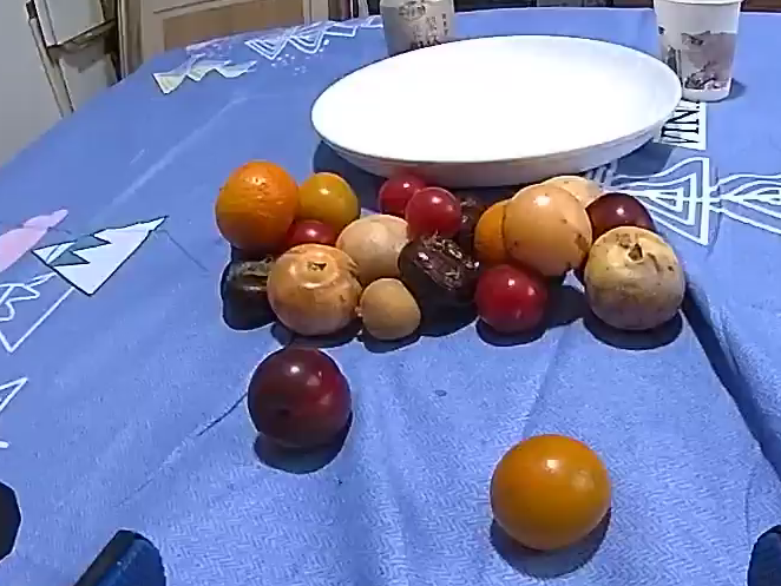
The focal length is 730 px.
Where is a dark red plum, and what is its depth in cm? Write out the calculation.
Pixel: (299, 396)
Edges: (299, 347), (299, 455)
Apparent span = 455 - 347 = 108 px
Real span: about 4.3 cm
Distance from the camera = focal length * real span / apparent span = 730 * 4.3 / 108 = 29.1 cm
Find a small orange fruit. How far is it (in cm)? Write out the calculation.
Pixel: (551, 492)
Edges: (490, 493), (611, 493)
Apparent span = 611 - 490 = 121 px
Real span: about 4.0 cm
Distance from the camera = focal length * real span / apparent span = 730 * 4.0 / 121 = 24.1 cm
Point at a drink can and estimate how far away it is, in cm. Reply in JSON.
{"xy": [417, 13], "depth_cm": 59.2}
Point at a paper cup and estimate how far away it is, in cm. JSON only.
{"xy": [695, 38], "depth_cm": 49.4}
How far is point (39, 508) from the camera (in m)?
0.275
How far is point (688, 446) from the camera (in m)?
0.264
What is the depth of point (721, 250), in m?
0.358
